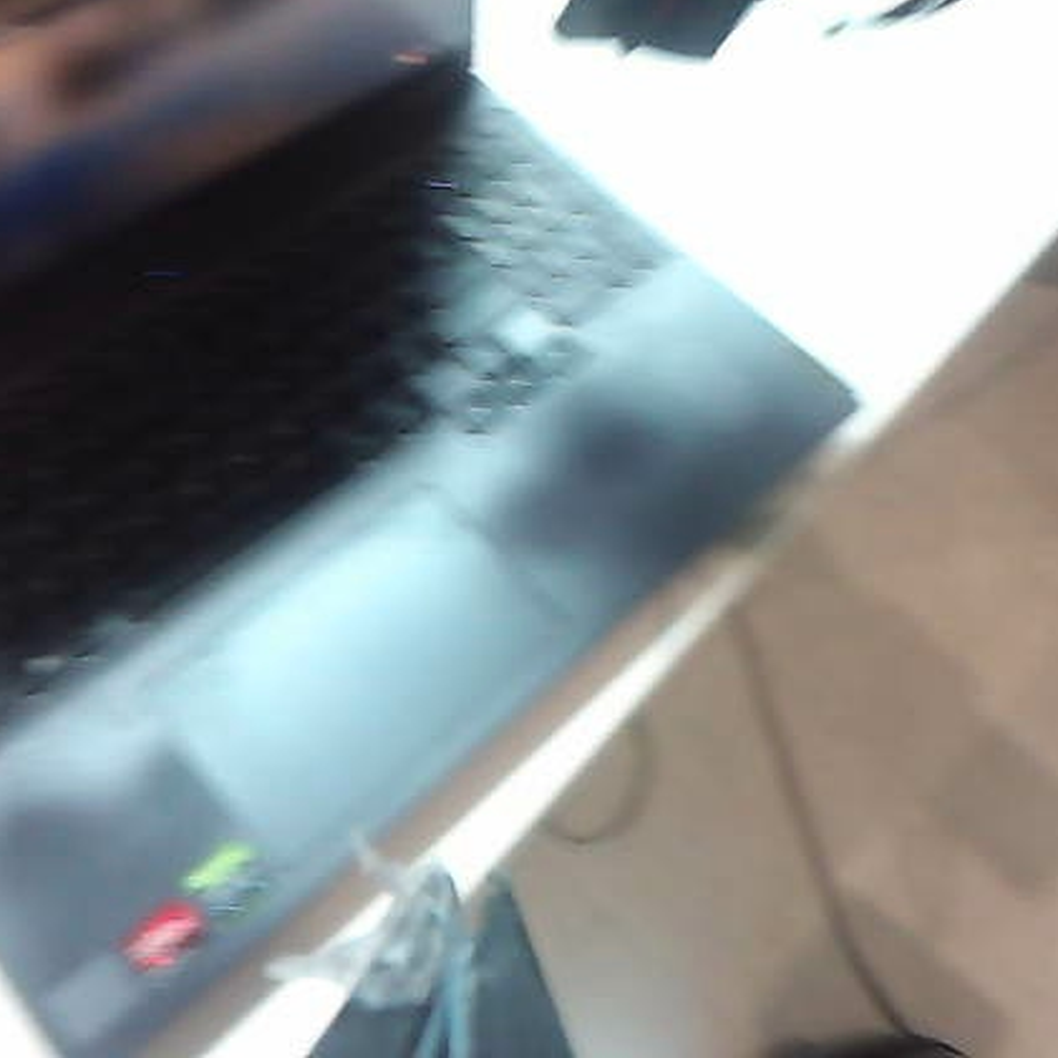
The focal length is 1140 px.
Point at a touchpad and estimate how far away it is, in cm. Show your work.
Position in the image: (331, 706)
Opposite edges: (225, 794), (503, 556)
Span in pixels = sqrt((503 - 225)^2 + (794 - 556)^2) = 366 px
True span: about 12.0 cm
Distance = focal length * true span / span in pixels = 1140 * 12.0 / 366 = 37.4 cm
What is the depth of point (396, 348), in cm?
45.0
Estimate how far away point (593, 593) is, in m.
0.406
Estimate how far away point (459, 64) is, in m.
0.519
